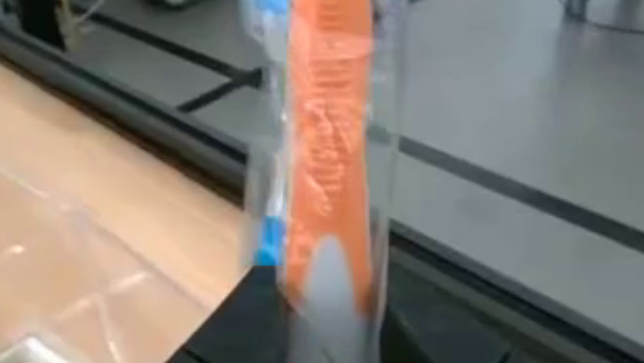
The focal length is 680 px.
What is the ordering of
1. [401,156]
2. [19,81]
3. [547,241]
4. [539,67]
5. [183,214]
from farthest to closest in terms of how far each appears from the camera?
[539,67] → [401,156] → [547,241] → [19,81] → [183,214]

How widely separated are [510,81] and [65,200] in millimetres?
2014

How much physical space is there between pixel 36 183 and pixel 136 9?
2.666 m

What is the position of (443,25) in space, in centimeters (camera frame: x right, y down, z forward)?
(44.4, -57.9, 254.2)

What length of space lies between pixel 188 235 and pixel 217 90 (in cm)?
193.5

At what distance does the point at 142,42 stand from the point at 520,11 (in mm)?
1441

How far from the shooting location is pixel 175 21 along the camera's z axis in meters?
2.665

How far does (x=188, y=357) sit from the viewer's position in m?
0.072

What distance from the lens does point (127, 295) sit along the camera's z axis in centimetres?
25.6

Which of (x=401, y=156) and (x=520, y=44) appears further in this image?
(x=520, y=44)

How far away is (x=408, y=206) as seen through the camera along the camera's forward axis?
1.674m

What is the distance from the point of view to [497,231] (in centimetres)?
159.4

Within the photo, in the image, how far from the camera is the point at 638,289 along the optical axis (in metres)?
1.431

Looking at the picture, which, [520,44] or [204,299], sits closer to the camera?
[204,299]

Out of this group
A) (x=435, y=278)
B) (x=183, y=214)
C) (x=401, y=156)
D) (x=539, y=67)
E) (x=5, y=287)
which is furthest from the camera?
(x=539, y=67)

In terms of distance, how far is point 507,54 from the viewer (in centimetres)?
232.9

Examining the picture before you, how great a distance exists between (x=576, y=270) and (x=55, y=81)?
4.323ft

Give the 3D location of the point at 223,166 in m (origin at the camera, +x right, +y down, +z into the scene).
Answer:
(-0.044, -0.006, 0.297)

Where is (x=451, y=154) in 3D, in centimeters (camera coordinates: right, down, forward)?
(34.5, -7.3, 185.5)

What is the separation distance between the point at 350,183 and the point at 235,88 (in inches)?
83.59

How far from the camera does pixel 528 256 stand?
4.986 feet

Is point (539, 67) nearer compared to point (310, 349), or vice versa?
point (310, 349)

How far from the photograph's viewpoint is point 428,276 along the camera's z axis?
24.0 centimetres
